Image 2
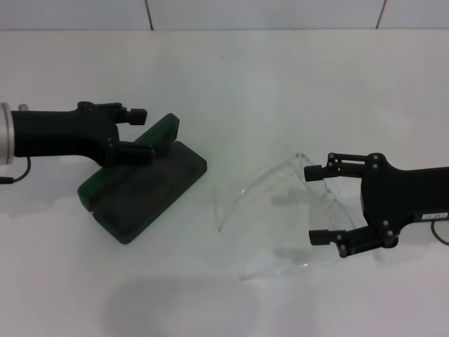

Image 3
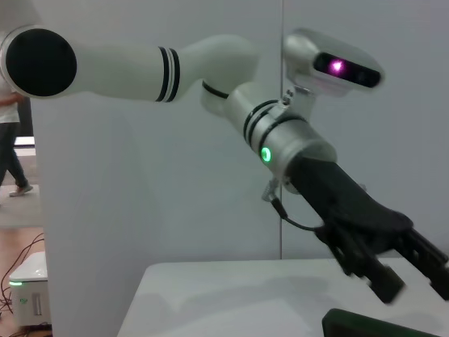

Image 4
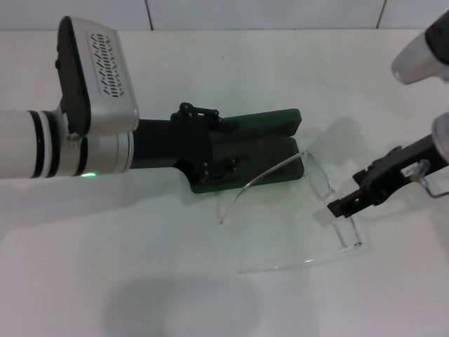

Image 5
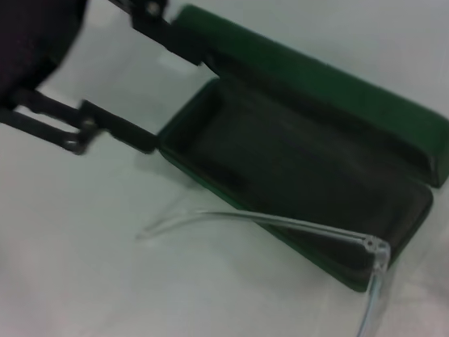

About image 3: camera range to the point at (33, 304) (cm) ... 207
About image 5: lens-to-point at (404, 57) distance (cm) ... 34
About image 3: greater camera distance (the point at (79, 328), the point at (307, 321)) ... point at (79, 328)
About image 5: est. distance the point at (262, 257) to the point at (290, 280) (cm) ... 2
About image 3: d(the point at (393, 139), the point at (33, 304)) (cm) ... 178
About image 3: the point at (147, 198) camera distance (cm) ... 79
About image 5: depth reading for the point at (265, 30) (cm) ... 39
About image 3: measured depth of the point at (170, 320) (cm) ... 61
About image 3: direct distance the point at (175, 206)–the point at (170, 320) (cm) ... 23
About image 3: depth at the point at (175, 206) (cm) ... 80
